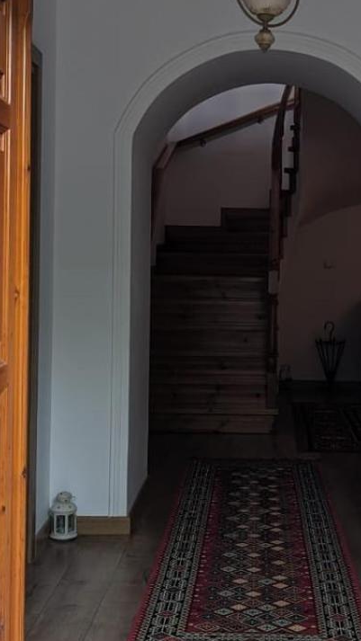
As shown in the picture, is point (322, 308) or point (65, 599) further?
point (322, 308)

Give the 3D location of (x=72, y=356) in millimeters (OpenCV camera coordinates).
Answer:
(-555, 183, 5257)

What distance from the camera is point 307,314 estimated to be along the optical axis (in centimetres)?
1122

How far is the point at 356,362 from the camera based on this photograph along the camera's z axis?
36.6 ft

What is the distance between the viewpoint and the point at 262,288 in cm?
934

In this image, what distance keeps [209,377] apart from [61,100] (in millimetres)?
3910

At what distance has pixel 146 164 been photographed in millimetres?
5888

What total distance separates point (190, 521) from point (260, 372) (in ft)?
10.4

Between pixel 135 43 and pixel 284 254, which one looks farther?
pixel 284 254

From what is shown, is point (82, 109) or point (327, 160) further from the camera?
point (327, 160)

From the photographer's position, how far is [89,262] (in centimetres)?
521

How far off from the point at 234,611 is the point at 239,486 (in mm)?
2211

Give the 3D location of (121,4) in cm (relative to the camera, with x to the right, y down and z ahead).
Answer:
(-30, -165, 516)

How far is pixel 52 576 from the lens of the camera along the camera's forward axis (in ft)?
15.3

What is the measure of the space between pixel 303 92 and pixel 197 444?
4099 millimetres

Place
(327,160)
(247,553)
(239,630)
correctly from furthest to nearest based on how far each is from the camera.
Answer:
(327,160), (247,553), (239,630)

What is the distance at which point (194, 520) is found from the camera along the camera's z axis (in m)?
5.65

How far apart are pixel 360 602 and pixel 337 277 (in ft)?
23.5

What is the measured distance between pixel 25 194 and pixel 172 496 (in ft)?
12.9

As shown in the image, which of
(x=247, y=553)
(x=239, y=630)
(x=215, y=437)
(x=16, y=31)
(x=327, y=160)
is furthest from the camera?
(x=327, y=160)

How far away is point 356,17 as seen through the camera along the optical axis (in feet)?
16.6

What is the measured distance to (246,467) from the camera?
23.0ft

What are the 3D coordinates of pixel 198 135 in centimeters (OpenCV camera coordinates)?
(23, -233, 1246)
